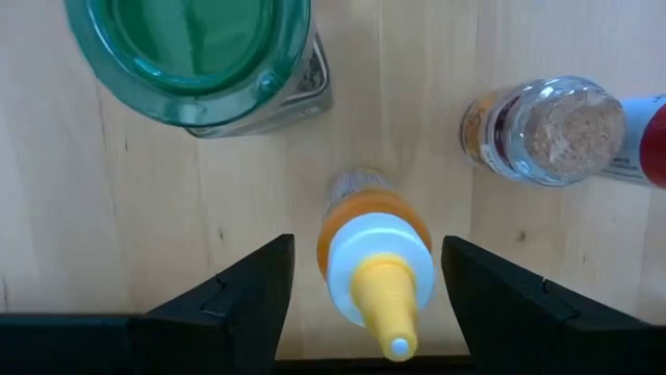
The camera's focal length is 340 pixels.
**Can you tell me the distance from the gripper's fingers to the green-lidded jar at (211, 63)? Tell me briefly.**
Measured from the fingertips, the green-lidded jar at (211, 63) is 72 millimetres away.

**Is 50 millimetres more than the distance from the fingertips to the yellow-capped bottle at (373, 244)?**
yes

